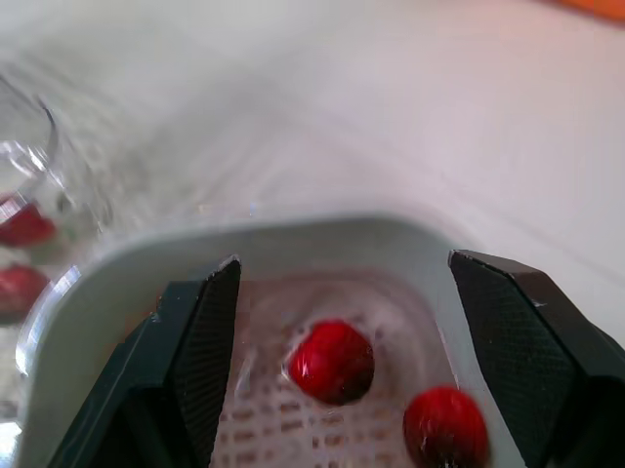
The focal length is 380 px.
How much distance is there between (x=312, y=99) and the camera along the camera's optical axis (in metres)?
0.284

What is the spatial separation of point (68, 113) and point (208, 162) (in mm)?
115

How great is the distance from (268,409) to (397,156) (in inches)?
7.01

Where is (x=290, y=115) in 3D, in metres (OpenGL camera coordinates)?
(-0.016, 0.087, -0.277)

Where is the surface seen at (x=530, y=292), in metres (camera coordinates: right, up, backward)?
(0.041, -0.011, -0.071)

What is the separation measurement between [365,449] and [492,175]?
0.188 meters

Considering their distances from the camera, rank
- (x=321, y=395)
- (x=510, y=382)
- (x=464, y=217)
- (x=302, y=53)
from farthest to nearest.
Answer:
(x=302, y=53), (x=464, y=217), (x=321, y=395), (x=510, y=382)

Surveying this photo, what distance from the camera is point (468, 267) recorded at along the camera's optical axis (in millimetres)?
94

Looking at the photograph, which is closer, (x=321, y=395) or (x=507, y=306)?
(x=507, y=306)

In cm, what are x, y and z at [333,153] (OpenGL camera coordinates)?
(1.4, 5.6, -25.9)

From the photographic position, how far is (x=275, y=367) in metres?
0.164

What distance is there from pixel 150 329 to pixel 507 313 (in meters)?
0.067

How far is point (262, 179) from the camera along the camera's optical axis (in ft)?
0.817

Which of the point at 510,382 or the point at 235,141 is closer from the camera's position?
the point at 510,382

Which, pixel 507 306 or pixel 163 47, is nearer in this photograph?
pixel 507 306

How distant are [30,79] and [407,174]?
11.58 inches

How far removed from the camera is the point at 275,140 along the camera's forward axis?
0.870ft

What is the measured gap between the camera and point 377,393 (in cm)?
16.1

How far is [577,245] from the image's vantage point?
22.5 cm

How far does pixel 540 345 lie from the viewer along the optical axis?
6.4 centimetres

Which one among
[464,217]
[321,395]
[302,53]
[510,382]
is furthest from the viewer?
[302,53]

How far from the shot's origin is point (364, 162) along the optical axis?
0.840ft

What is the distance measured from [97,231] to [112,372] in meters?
0.194
